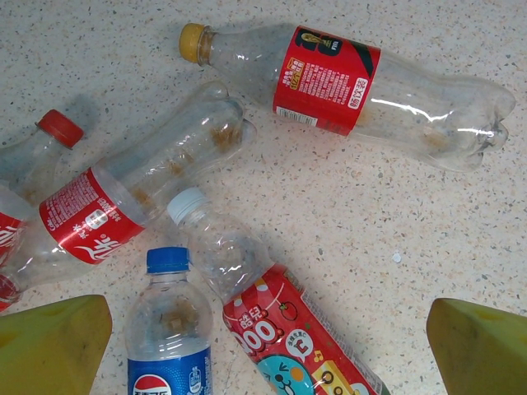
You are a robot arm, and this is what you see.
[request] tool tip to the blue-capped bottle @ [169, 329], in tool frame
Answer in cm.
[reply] Estimate: 6.5cm to the left, 10.1cm down and 8.0cm forward.
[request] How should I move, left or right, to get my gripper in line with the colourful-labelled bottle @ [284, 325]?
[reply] Right, judging by the image.
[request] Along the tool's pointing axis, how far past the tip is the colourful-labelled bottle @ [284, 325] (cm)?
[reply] It's 7.5cm.
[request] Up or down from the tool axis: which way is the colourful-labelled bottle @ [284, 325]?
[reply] To aim directly at the colourful-labelled bottle @ [284, 325], the end effector must shift, in its own frame, down.
